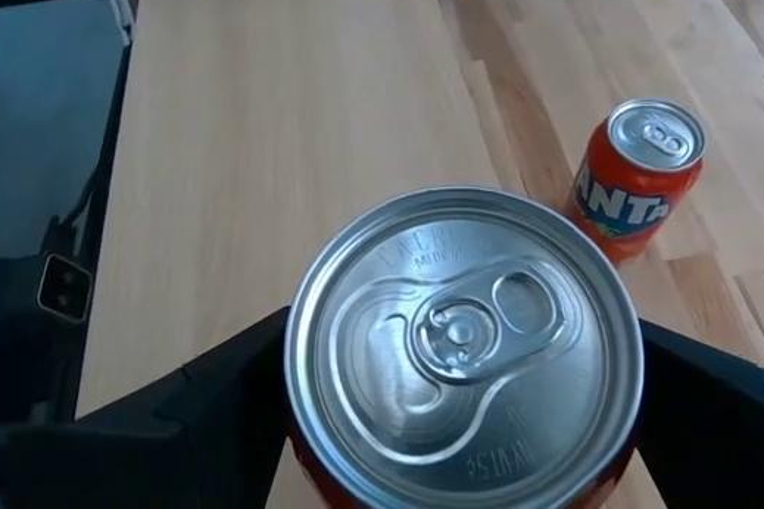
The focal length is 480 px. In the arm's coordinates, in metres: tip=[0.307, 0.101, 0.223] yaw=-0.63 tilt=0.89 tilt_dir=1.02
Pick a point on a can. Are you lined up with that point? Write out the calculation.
Can: pixel (465, 347)
Spot straight below the gripper: (464, 325)
Error right in the picture ≈ 0.001 m
Error up in the picture ≈ -0.014 m
Picture right, in the arm's axes = (cos(yaw), sin(yaw)) = (cos(-0.63), sin(-0.63)) = (0.808, -0.589)
Picture up, in the arm's axes = (-sin(yaw), cos(yaw)) = (0.589, 0.808)
Move = error right × picture right + error up × picture up = 0.001 × (0.808, -0.589) + (-0.014) × (0.589, 0.808) = (-0.007, -0.012) m
Target = tip + move = (0.307, 0.101) + (-0.007, -0.012) = (0.300, 0.089) m
Distance to move = √((-0.007)² + (-0.012)²) = 0.014 m
Lined up (within 0.02 m)? 0.014 < 0.02, so yes
